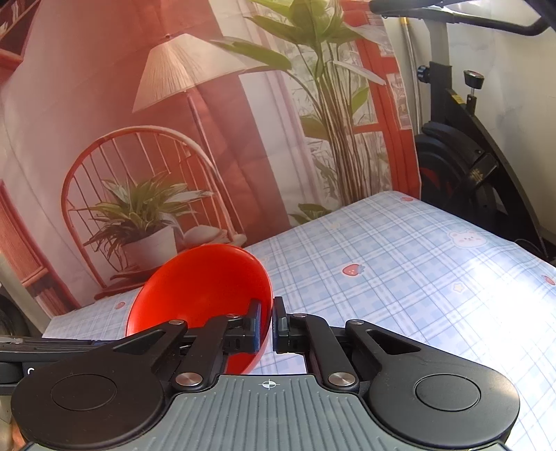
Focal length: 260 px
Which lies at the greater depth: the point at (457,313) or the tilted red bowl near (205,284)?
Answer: the point at (457,313)
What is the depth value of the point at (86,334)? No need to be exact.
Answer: Estimated at 42 cm.
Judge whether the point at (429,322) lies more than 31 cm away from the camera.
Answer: No
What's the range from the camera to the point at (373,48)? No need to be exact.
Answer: The point at (373,48) sits about 45 cm away.
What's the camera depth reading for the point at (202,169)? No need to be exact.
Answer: It's 53 cm away.
